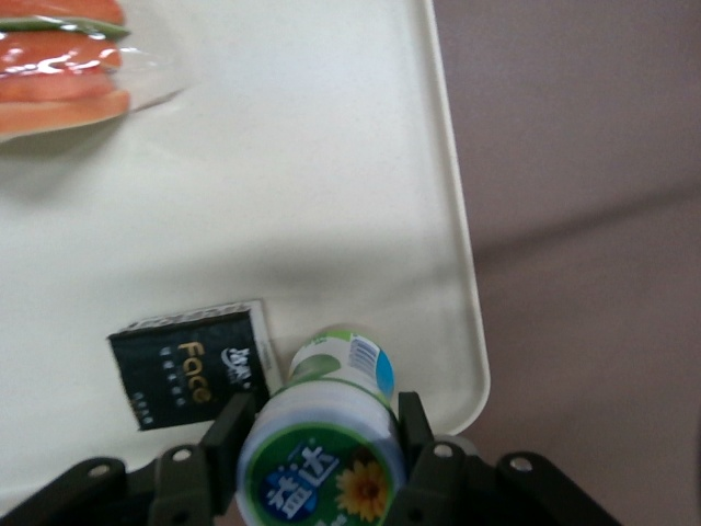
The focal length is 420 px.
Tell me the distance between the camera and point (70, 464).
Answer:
9.7 inches.
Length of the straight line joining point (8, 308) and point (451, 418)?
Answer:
9.8 inches.
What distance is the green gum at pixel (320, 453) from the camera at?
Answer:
4.9 inches.
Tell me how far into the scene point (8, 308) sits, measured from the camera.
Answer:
8.9 inches.
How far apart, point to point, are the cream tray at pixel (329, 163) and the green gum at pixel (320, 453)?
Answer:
5.3 inches.
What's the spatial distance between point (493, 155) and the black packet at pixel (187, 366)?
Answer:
7.2 inches.
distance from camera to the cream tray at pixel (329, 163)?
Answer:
8.2 inches.
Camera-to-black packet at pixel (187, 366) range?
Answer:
8.1 inches.
